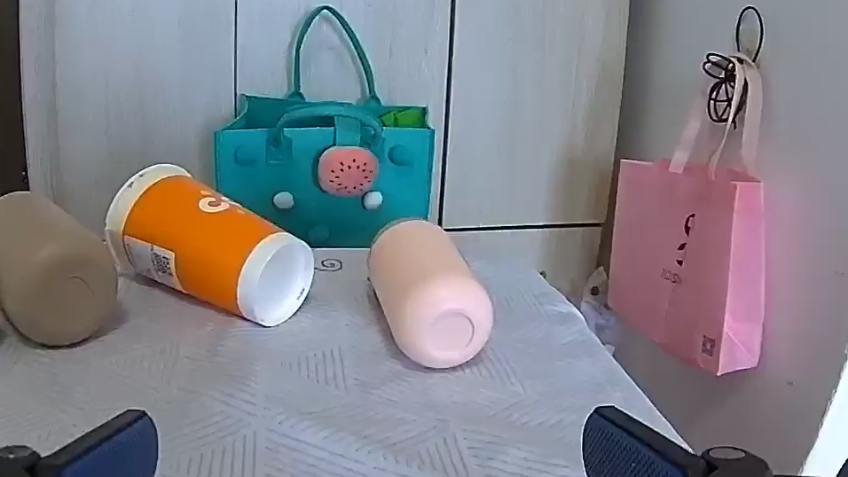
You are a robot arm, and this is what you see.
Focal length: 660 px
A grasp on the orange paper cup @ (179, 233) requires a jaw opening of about 65 mm.
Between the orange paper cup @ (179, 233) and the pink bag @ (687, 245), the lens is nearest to the orange paper cup.
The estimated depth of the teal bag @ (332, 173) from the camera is 829 mm.
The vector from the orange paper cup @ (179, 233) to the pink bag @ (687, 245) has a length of 717 mm.
